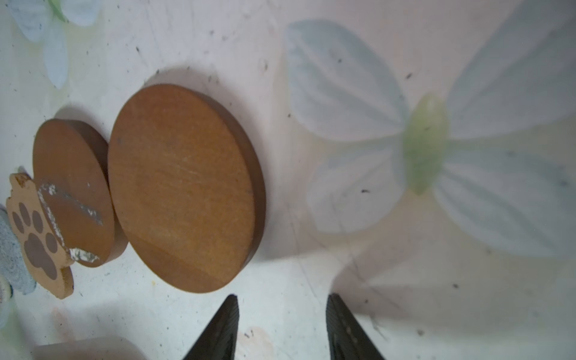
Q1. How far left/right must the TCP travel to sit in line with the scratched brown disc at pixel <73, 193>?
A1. left 0.157 m

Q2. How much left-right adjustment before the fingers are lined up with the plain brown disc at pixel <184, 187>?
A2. left 0.051 m

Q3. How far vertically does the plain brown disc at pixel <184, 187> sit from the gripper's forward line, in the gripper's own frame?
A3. up 0.041 m

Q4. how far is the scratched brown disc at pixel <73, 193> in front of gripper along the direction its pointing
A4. ~0.076 m

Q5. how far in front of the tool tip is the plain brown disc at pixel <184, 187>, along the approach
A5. ~0.035 m

